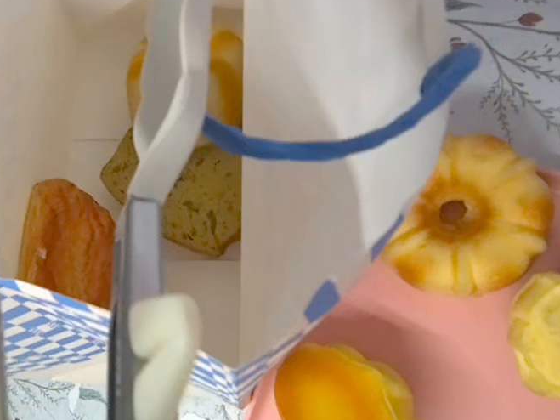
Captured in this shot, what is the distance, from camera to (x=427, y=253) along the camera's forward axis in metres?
0.362

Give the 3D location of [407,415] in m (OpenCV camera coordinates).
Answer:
(0.061, 0.102, 0.342)

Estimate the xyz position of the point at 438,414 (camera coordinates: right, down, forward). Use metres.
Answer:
(0.085, 0.113, 0.386)

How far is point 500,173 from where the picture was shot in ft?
1.177

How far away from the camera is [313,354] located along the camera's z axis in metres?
0.371

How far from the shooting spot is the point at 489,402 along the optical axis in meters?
0.384

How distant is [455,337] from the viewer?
395mm

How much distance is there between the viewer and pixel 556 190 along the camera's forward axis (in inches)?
15.88

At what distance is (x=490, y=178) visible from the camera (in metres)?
0.360

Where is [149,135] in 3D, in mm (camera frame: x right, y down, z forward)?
(-24, -13, 107)

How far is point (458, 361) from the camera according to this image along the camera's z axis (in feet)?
1.283

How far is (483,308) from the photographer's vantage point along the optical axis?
1.299 feet
